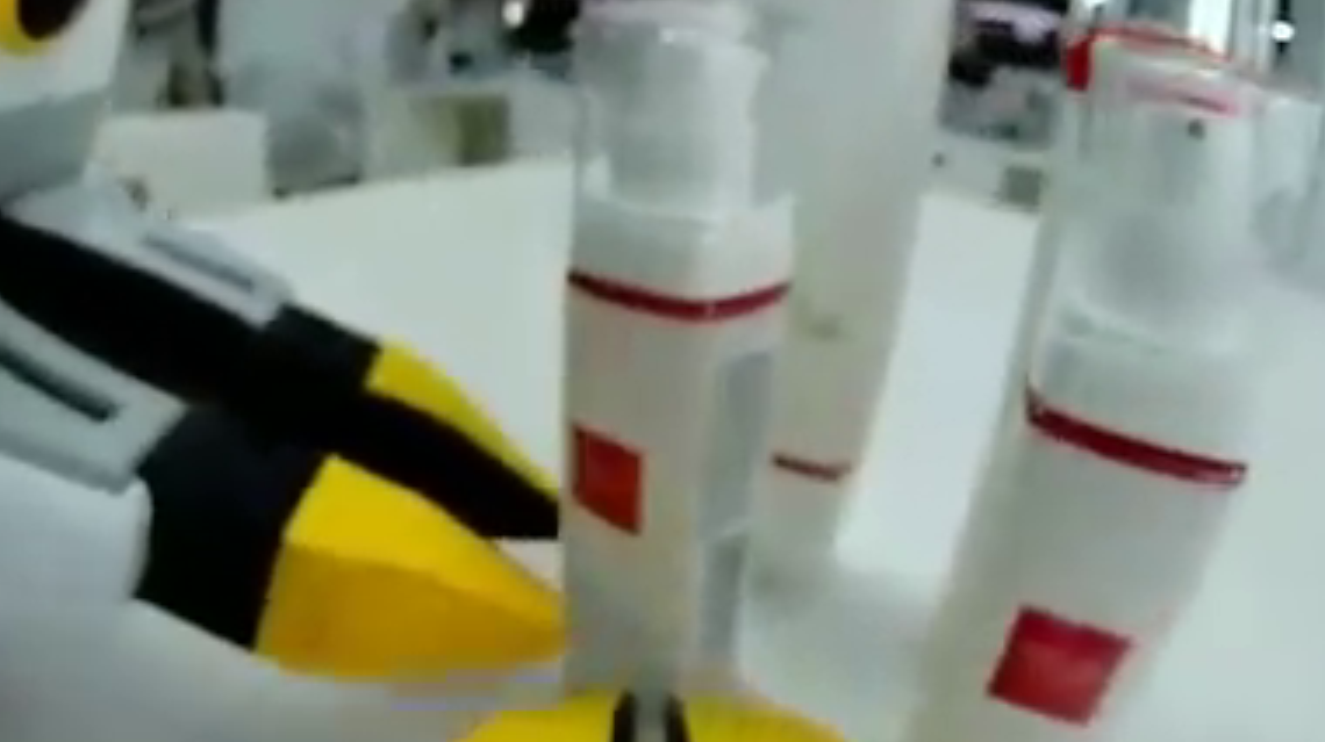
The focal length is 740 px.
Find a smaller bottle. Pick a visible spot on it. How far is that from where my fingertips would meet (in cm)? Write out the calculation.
Where the fingertips would meet: at (721, 673), depth ≈ 12.8 cm
Smaller bottle: at (681, 245), depth ≈ 9.1 cm
Forward = object depth − fingertip depth = 9.1 − 12.8 = -3.7 cm
Right of the fingertips ≈ -0.9 cm
Down from the fingertips ≈ -7.1 cm
Distance = √(forward² + right² + down²) = √((-3.7)² + (-0.9)² + (-7.1)²) = 8.1 cm
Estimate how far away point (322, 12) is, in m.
3.722
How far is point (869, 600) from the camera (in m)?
0.176
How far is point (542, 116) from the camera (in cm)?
290.3
